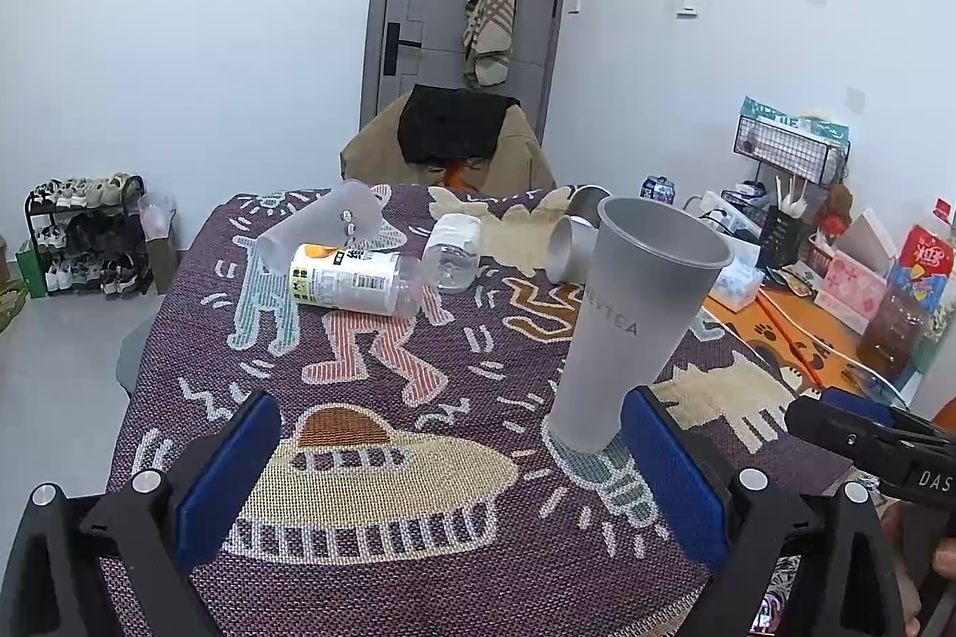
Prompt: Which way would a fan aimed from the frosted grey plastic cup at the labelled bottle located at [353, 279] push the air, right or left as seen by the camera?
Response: Left.

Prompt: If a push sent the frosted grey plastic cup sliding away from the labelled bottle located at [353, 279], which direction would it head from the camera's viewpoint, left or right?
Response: Right.

